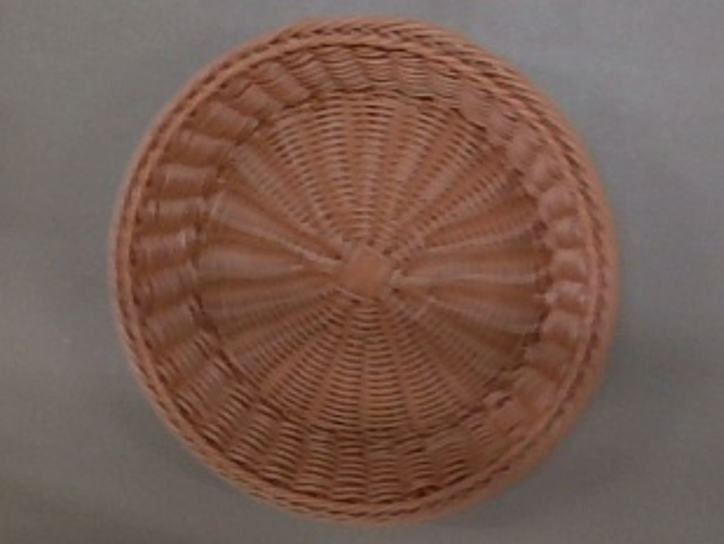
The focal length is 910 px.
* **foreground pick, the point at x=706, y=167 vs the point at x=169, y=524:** the point at x=706, y=167
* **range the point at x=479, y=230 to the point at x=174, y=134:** 185mm
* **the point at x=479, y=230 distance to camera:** 546mm
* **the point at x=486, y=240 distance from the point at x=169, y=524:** 290mm
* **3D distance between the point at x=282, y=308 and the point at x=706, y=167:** 273mm
